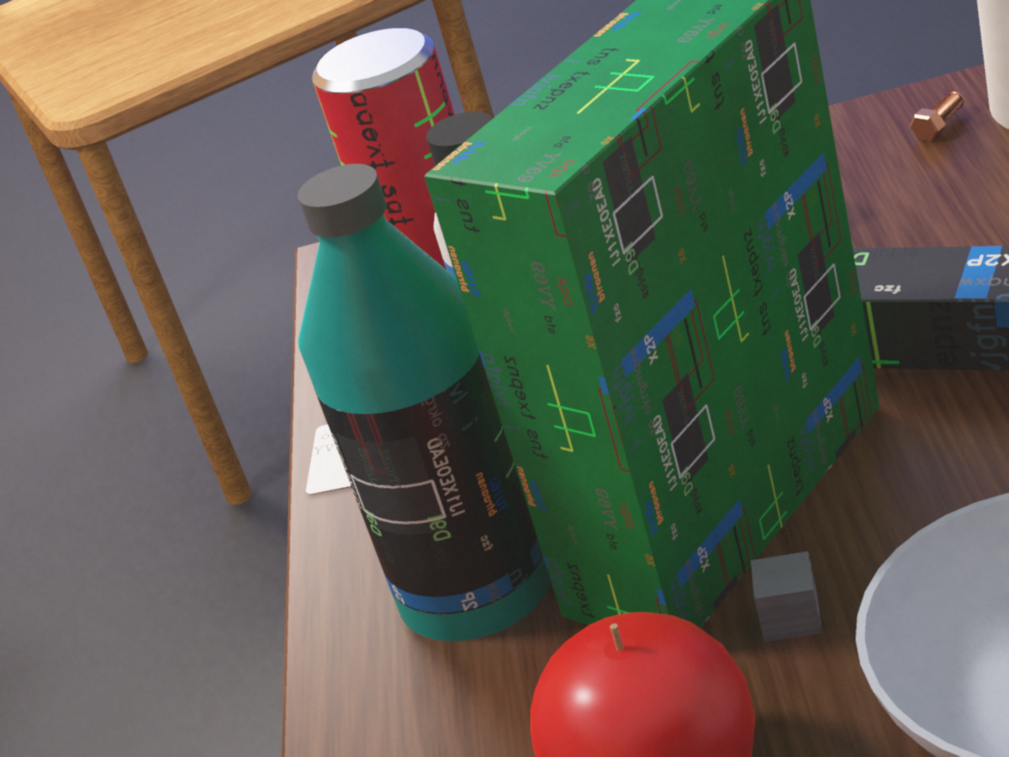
Input: Along the optical axis, what's the offset from the box at pixel (664,298) to the bolt at pixel (935,118)?
Output: Subtracting the depth of the box at pixel (664,298) from that of the bolt at pixel (935,118) gives 31.7 cm.
Input: whether the point at (221,192) is farther from the viewer than the bottle at pixel (414,418)
True or false?
Output: True
Input: Does the point at (795,356) sit beyond the 100 cm mark from the camera? True or false?
Output: False
Input: Give me the range from the camera to the cube at pixel (785,596).
Output: The cube at pixel (785,596) sits 68.5 cm from the camera.
Input: What depth would a depth sensor at the camera report for the point at (414,224)?
Output: The scene depth at the point at (414,224) is 96.8 cm.
